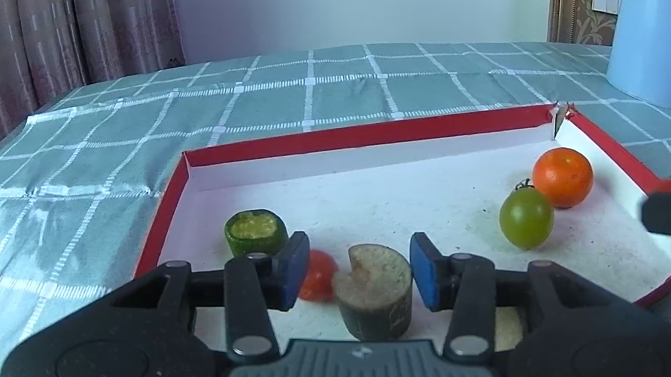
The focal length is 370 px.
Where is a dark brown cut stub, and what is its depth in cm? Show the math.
Pixel: (374, 294)
Opposite edges: (333, 292), (412, 292)
Size in pixels = 412 - 333 = 79 px
Physical size ~ 3.2 cm
Distance = focal length * physical size / size in pixels = 370 * 3.2 / 79 = 15.0 cm
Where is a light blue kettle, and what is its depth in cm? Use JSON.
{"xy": [654, 20], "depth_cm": 36.0}
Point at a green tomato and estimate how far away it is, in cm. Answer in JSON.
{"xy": [526, 219], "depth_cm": 19.0}
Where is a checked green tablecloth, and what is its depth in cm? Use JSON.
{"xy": [321, 83], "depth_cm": 45.1}
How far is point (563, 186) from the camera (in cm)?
21.7
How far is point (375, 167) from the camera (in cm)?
28.0
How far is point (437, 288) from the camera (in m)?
0.10
